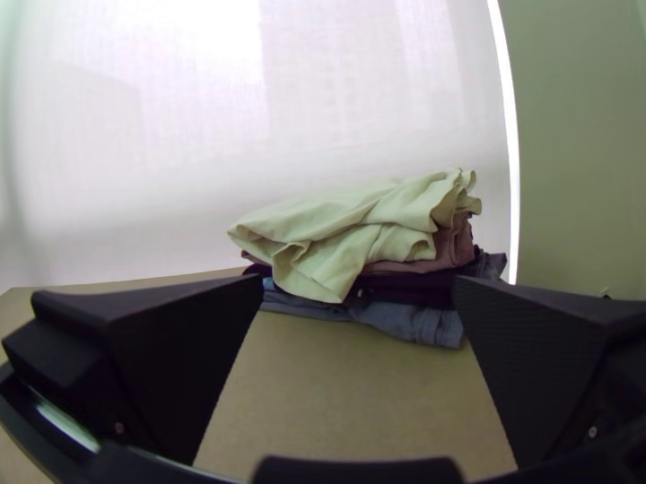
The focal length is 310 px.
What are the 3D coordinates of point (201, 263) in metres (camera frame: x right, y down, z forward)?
(-0.259, 0.049, 0.620)

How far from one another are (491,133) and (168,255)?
779 mm

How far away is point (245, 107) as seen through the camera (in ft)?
1.785

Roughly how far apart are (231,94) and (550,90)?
657 millimetres

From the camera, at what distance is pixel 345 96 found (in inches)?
21.89

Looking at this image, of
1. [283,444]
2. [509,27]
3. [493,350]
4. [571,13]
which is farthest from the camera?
[509,27]

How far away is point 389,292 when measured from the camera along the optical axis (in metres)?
0.323

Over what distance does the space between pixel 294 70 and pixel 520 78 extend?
511 millimetres

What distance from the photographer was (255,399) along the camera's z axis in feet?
0.825

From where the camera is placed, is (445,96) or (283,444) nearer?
(283,444)

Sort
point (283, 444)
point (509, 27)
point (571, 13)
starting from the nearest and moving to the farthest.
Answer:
point (283, 444)
point (571, 13)
point (509, 27)

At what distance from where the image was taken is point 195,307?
0.073 metres

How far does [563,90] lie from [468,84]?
0.731ft

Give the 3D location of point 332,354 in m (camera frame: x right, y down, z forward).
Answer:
(0.007, 0.116, 0.302)

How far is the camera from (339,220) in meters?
0.333

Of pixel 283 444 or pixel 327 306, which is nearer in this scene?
pixel 283 444

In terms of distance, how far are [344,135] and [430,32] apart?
1.017 ft

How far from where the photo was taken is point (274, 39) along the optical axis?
0.507 meters

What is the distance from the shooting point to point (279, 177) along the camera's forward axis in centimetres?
59.1

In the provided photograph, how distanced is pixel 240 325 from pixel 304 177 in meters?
0.524

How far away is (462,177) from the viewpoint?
302 millimetres

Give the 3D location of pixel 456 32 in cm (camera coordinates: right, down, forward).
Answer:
(29.1, -46.8, 52.7)

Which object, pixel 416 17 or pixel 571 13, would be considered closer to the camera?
pixel 571 13
